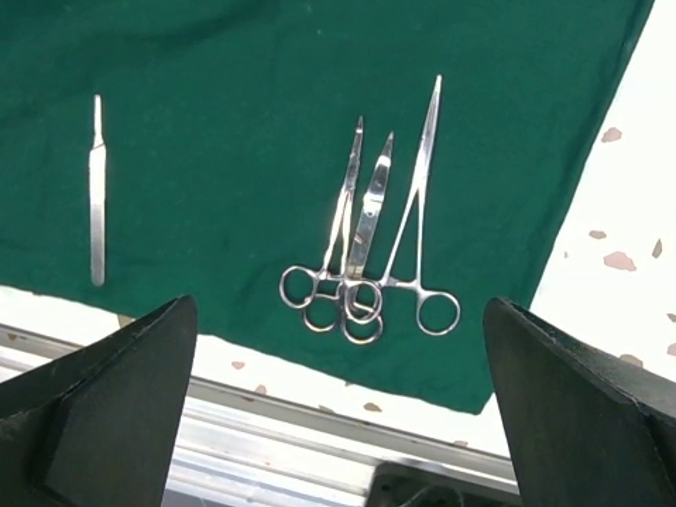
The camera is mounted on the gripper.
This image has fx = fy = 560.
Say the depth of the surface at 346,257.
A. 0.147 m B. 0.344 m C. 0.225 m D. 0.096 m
B. 0.344 m
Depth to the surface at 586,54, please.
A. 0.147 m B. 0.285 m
B. 0.285 m
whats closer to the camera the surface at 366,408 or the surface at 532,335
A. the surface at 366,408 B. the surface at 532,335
B. the surface at 532,335
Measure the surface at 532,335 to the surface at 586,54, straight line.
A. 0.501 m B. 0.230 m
B. 0.230 m
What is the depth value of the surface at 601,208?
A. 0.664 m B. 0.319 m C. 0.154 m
B. 0.319 m
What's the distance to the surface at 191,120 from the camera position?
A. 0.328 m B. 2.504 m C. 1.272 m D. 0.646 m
A. 0.328 m
